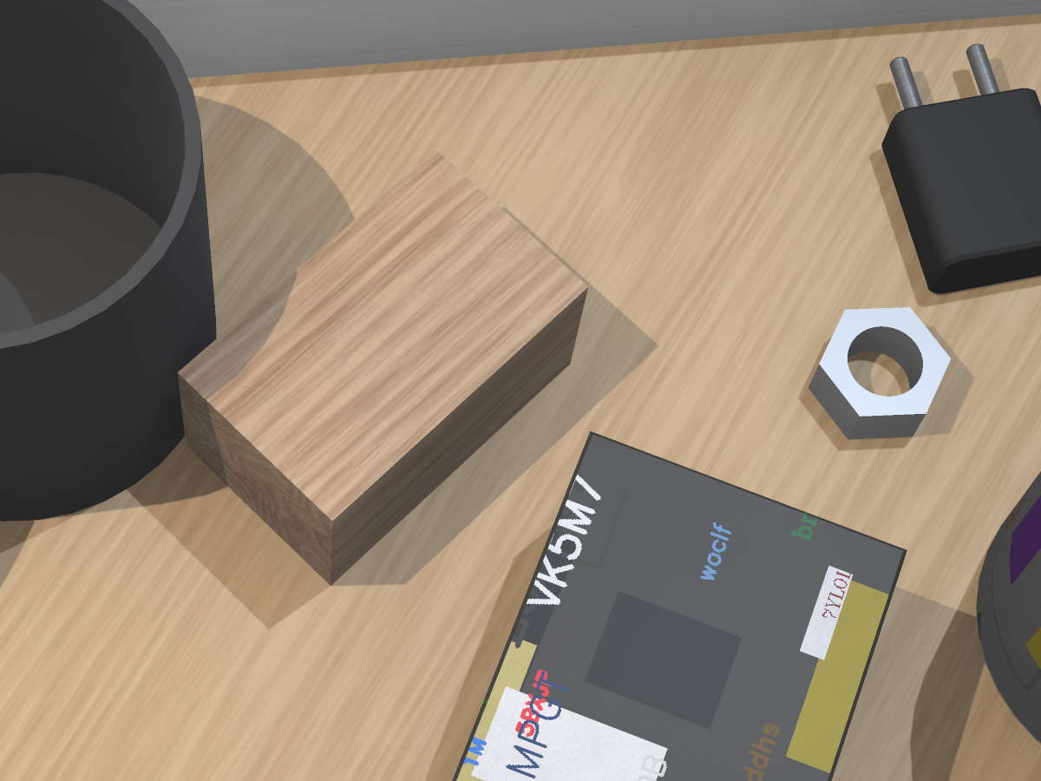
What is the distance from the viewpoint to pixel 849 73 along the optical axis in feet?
1.957

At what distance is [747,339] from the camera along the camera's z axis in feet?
1.859

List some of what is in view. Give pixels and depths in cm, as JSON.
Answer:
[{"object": "nut", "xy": [894, 343], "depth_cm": 56.1}]

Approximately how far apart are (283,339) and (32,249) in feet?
0.251

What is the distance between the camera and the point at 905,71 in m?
0.584

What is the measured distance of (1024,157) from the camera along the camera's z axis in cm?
56.9

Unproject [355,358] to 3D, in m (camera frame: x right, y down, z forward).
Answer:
(-0.034, -0.006, 0.514)

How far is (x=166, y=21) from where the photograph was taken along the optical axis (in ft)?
1.832

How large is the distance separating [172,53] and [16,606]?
0.126 m

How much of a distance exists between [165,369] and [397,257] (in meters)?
0.054

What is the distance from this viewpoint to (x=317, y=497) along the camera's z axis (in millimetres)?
501

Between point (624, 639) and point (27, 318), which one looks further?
point (27, 318)

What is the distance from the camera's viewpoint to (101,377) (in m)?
0.485

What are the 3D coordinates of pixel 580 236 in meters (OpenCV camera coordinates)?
(0.014, -0.035, 0.574)

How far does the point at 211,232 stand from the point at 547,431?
0.292 ft

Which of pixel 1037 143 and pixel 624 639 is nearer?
pixel 624 639

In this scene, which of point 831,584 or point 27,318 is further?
point 27,318

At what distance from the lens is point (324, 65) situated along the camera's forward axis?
585mm
